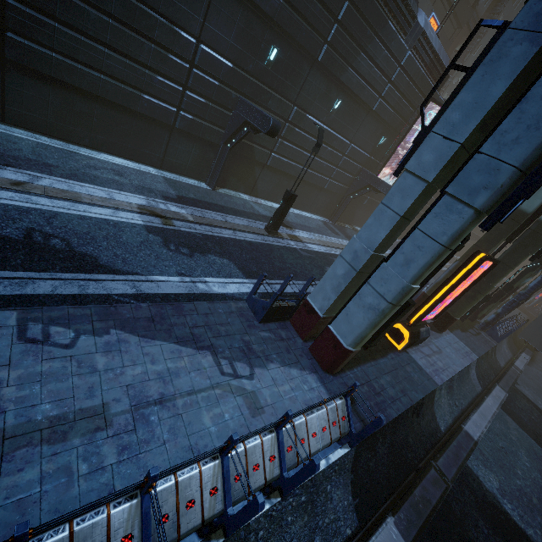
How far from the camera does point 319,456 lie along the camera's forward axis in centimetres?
579

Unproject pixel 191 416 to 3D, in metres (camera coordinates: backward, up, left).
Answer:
(-5.34, -2.86, 1.56)

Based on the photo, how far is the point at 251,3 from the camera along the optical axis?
1175 cm

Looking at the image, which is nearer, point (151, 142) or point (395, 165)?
point (151, 142)

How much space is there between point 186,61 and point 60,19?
4456 millimetres

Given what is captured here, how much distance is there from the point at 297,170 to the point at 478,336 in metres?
16.7

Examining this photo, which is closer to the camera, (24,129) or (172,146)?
(24,129)

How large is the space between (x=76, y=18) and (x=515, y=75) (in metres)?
13.3

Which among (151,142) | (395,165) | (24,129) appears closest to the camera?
(24,129)

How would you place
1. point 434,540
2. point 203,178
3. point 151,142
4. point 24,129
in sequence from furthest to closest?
point 203,178, point 151,142, point 24,129, point 434,540

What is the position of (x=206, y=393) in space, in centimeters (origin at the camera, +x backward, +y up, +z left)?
(-586, -264, 140)

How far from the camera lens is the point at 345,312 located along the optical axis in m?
7.62

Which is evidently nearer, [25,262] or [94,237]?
[25,262]

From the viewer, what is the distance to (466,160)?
6.13 m

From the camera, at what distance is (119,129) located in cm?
1245

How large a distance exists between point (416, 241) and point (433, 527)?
756 centimetres

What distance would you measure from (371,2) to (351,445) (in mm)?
19706

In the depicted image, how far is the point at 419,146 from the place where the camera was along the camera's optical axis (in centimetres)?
646

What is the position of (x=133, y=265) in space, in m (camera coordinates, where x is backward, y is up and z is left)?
(-7.84, 0.16, 3.98)

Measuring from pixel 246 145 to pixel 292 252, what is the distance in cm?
702

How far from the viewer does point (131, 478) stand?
4184 mm

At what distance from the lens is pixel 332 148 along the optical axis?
19.3 m

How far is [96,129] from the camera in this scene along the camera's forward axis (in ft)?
39.5
